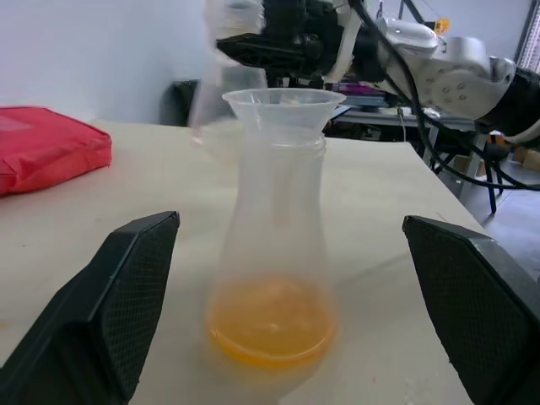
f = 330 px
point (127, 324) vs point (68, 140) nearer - point (127, 324)
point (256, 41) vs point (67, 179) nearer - point (256, 41)
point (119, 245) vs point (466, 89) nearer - point (119, 245)
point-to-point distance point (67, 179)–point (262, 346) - 417mm
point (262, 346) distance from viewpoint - 202mm
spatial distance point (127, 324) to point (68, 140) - 531mm
